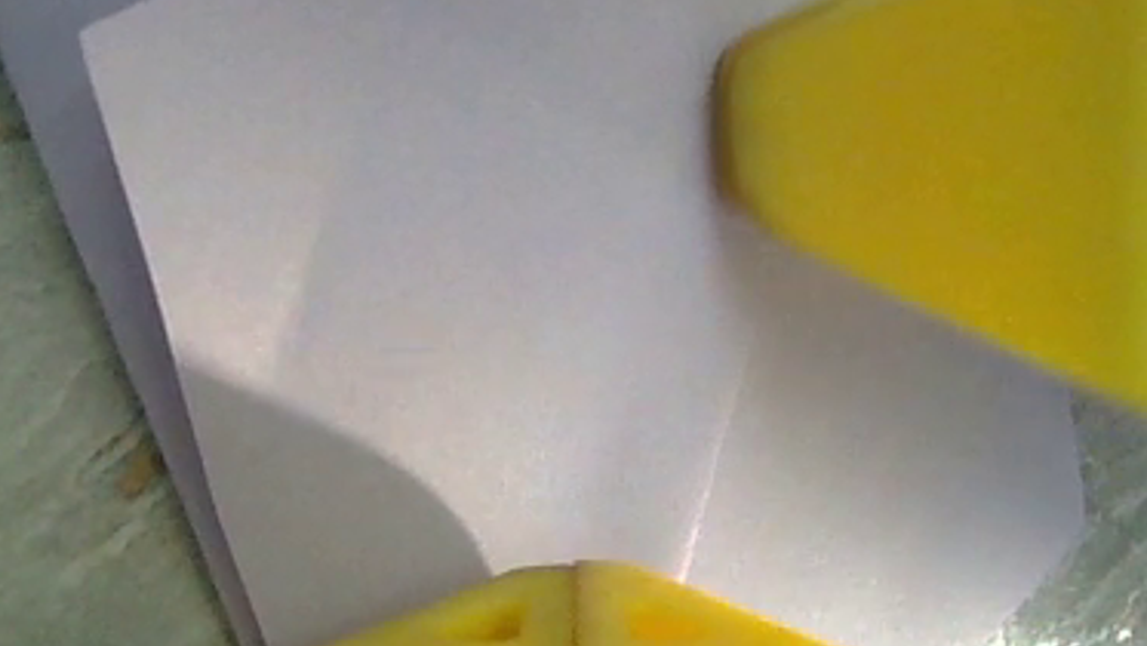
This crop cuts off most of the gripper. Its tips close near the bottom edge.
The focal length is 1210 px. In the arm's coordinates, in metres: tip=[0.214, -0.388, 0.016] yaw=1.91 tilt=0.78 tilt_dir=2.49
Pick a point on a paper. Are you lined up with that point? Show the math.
Paper: pixel (481, 333)
Where the gripper would land, going straight down: (543, 623)
Error right in the image ≈ -0.006 m
Error up in the image ≈ 0.024 m
Image right, in the arm's axes = (cos(yaw), sin(yaw)) = (cos(1.91), sin(1.91)) = (-0.333, 0.943)
Image up, in the arm's axes = (-sin(yaw), cos(yaw)) = (-0.943, -0.333)
Move = error right * image right + error up * image up = -0.006 * (-0.333, 0.943) + 0.024 * (-0.943, -0.333) = (-0.021, -0.014) m
Goal = tip + move = (0.214, -0.388) + (-0.021, -0.014) = (0.193, -0.402) m
Length of the move = sqrt((-0.021)^2 + (-0.014)^2) = 0.025 m
Lined up (within 0.02 m)? 0.025 >= 0.02, so no
